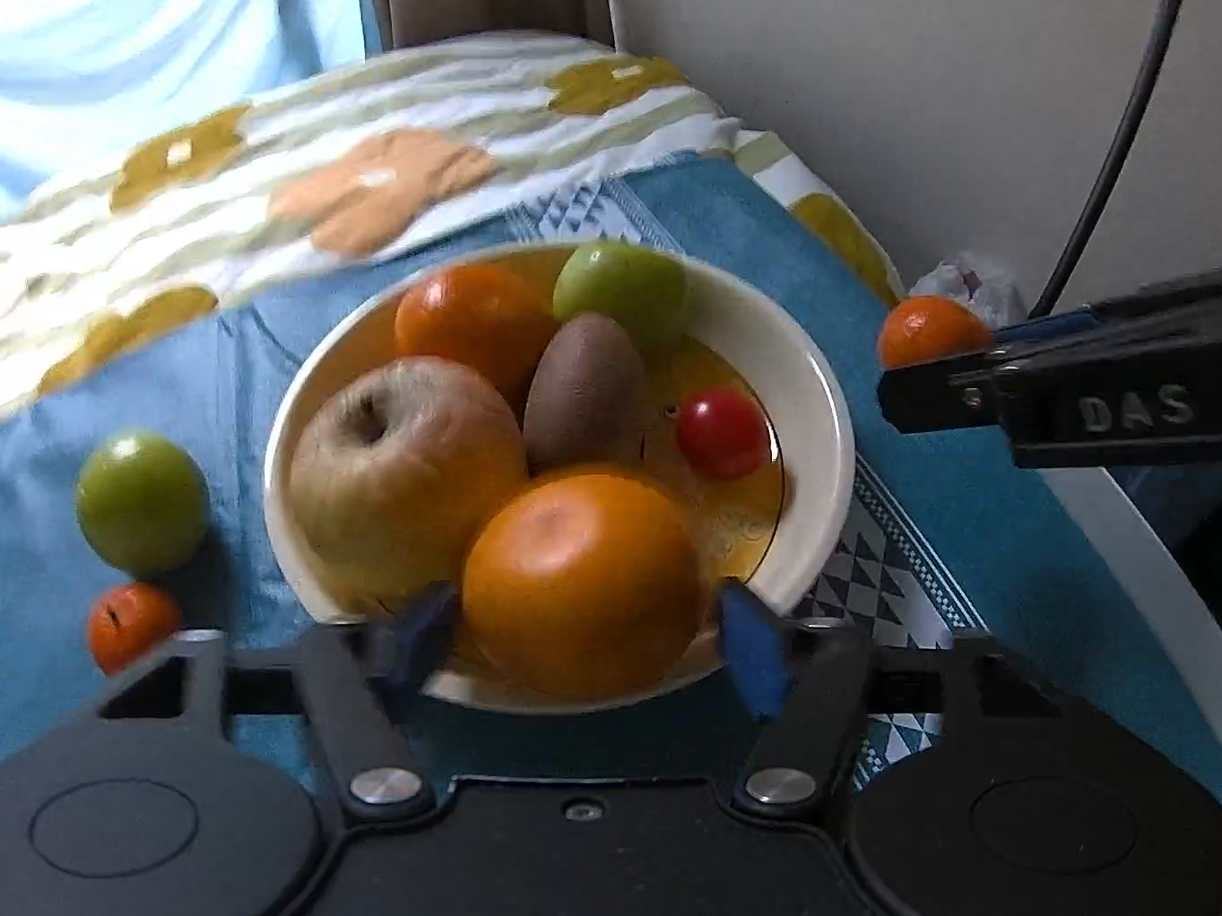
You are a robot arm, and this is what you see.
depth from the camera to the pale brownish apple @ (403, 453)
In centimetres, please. Approx. 17.3 centimetres
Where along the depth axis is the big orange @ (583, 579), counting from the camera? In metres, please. Approx. 0.143 metres
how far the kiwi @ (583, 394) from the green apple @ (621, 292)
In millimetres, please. Approx. 54 millimetres
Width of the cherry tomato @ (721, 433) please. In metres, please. Approx. 0.031 metres
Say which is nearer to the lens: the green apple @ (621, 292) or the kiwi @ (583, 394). The kiwi
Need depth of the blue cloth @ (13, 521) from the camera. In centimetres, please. Approx. 24.5 centimetres
